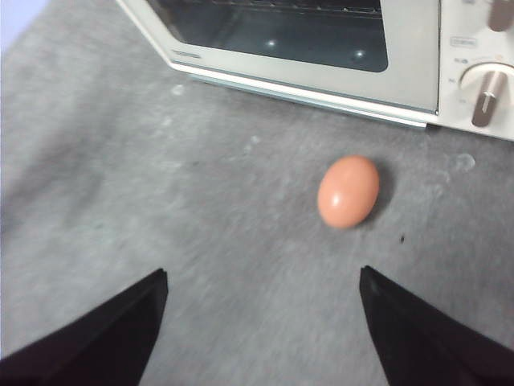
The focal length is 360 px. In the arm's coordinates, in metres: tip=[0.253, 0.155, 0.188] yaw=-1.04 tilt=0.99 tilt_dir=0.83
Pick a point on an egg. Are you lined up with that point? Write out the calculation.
Egg: pixel (348, 186)
Going straight down, the gripper lands at: (358, 349)
Error right in the image ≈ 0.015 m, after correcting for the viewing angle (in raw pixels, the point is left of the landing spot)
Error up in the image ≈ 0.104 m
Image right, in the arm's axes = (cos(yaw), sin(yaw)) = (cos(-1.04), sin(-1.04)) = (0.506, -0.862)
Image up, in the arm's axes = (-sin(yaw), cos(yaw)) = (0.862, 0.506)
Move = error right × image right + error up × image up = 0.015 × (0.506, -0.862) + 0.104 × (0.862, 0.506) = (0.097, 0.040) m
New position = tip + move = (0.253, 0.155) + (0.097, 0.040) = (0.350, 0.195) m
Length of the move = √(0.097² + 0.040²) = 0.105 m
Lined up (within 0.02 m)? 0.105 ≥ 0.02, so no
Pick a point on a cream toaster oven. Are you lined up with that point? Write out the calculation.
Cream toaster oven: pixel (416, 63)
Going straight down, the gripper lands at: (358, 349)
Error right in the image ≈ 0.073 m
Error up in the image ≈ 0.153 m
Image right, in the arm's axes = (cos(yaw), sin(yaw)) = (cos(-1.04), sin(-1.04)) = (0.506, -0.862)
Image up, in the arm's axes = (-sin(yaw), cos(yaw)) = (0.862, 0.506)
Move = error right × image right + error up × image up = 0.073 × (0.506, -0.862) + 0.153 × (0.862, 0.506) = (0.169, 0.014) m
New position = tip + move = (0.253, 0.155) + (0.169, 0.014) = (0.422, 0.169) m
Length of the move = √(0.169² + 0.014²) = 0.170 m
Lined up (within 0.02 m)? 0.170 ≥ 0.02, so no
